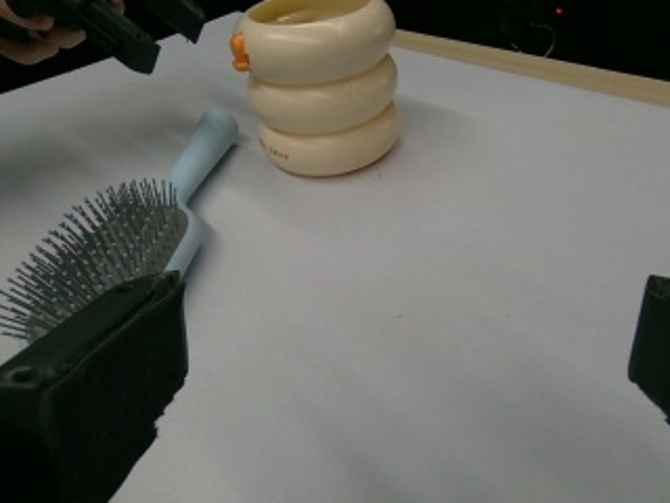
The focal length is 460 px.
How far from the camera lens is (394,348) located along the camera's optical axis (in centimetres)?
20.6

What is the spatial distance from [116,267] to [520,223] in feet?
0.719

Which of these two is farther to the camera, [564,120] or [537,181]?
[564,120]

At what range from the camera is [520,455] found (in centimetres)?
16.3

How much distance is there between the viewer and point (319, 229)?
27.8cm

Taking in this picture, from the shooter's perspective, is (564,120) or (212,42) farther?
(212,42)

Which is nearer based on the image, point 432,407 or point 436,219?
point 432,407

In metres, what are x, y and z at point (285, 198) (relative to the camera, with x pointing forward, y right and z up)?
(0.308, -0.032, 0.036)

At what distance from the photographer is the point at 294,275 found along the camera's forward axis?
0.252 meters

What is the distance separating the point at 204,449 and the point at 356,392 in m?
0.066

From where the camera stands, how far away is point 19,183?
0.376 metres

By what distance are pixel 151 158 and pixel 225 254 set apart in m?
0.153

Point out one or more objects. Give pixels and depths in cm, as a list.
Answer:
- cup [323, 89]: 27.1 cm

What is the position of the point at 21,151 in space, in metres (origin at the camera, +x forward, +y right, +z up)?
(0.418, -0.277, 0.088)

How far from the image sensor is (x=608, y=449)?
159 millimetres

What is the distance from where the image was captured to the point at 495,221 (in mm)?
260

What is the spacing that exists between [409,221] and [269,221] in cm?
8.8

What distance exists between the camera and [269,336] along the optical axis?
0.224 metres
